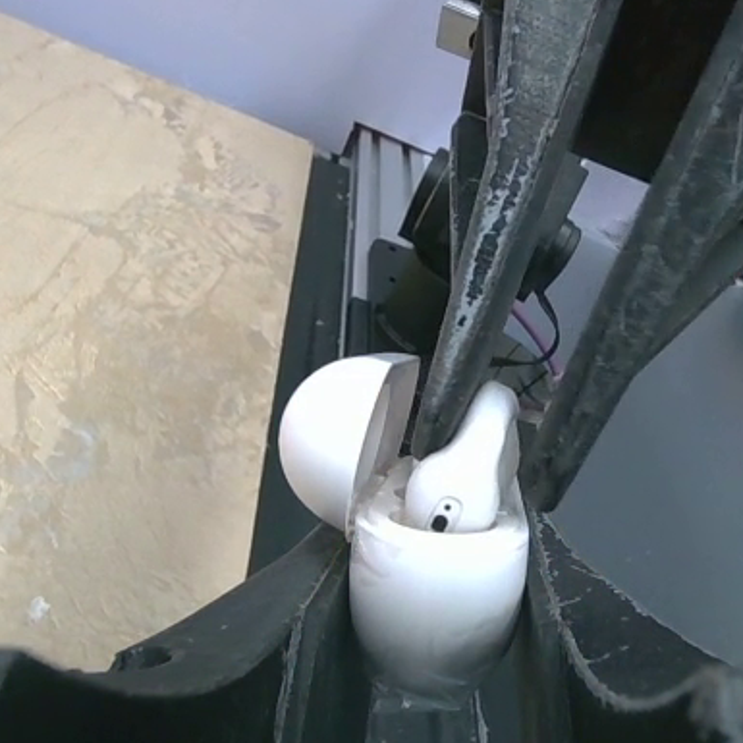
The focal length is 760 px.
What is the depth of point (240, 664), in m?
0.07
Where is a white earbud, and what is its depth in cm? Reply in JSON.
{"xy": [456, 489], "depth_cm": 10.7}
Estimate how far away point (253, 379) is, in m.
0.40
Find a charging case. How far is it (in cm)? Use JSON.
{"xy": [433, 595], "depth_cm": 9.4}
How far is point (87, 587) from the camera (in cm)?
28.1
